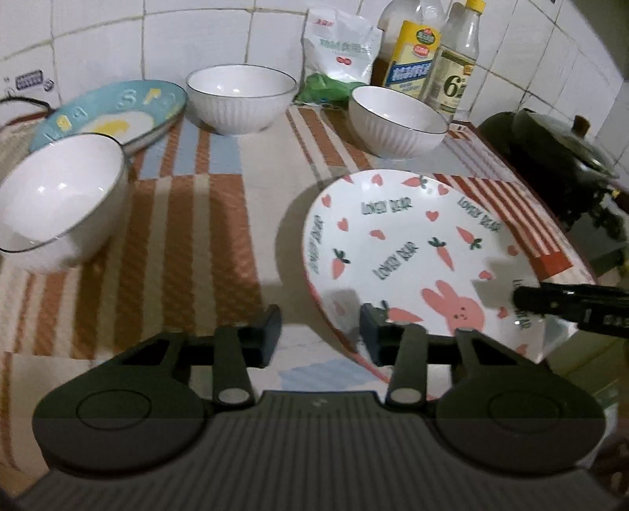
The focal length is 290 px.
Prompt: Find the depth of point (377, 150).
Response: 0.311 m

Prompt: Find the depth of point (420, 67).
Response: 0.355 m

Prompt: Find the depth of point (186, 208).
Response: 0.213 m

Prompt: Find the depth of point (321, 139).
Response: 0.321 m

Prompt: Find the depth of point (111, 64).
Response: 0.276 m

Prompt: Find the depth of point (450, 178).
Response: 0.335 m

